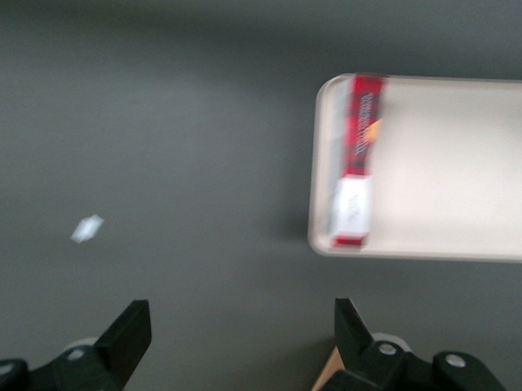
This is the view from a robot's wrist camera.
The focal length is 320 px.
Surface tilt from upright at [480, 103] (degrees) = 88
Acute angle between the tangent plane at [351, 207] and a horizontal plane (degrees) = 4
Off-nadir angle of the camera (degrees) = 7
